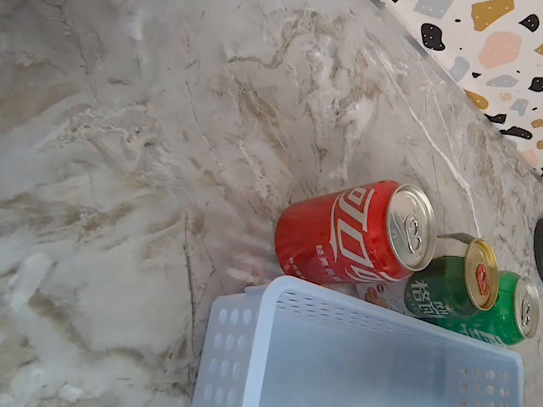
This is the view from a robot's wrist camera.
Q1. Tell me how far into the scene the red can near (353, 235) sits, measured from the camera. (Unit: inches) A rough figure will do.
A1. 11 in

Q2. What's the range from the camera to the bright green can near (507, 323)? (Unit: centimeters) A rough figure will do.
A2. 39 cm

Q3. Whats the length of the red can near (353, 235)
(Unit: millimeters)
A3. 119 mm

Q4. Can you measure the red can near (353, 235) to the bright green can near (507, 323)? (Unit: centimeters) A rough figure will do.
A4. 19 cm

